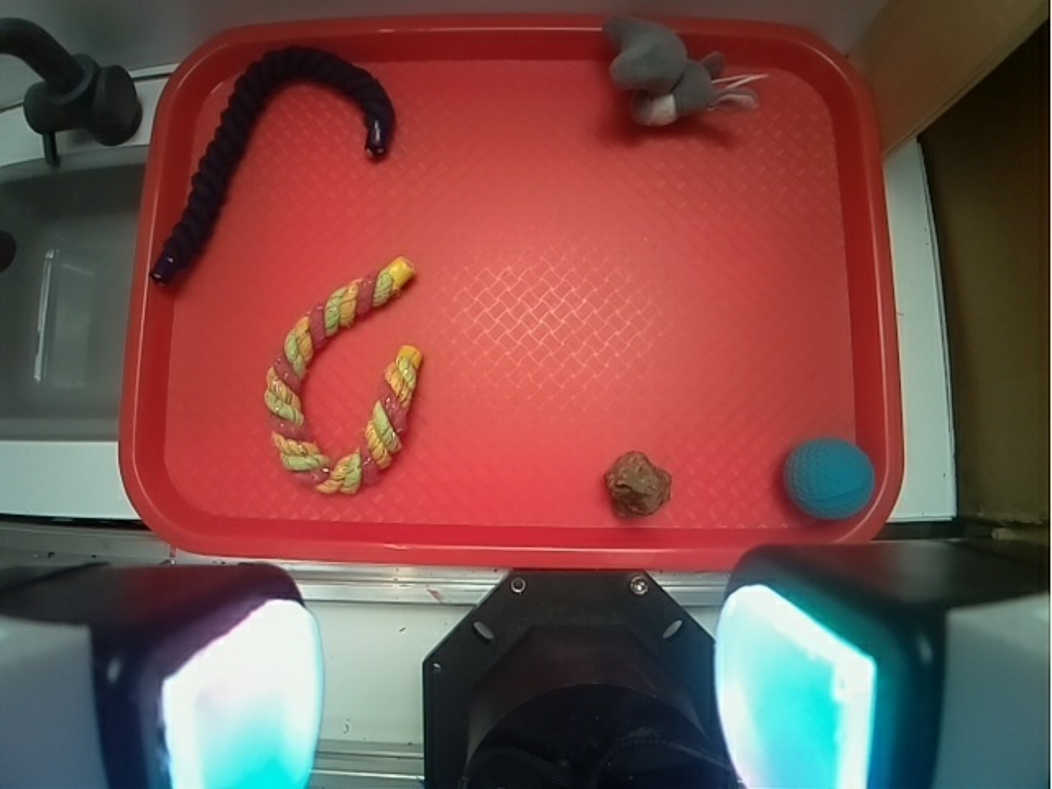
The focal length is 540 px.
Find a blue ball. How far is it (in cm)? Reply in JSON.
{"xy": [827, 477], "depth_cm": 25.8}
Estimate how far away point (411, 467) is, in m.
0.293
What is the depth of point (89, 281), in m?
0.310
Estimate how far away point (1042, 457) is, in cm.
24.2
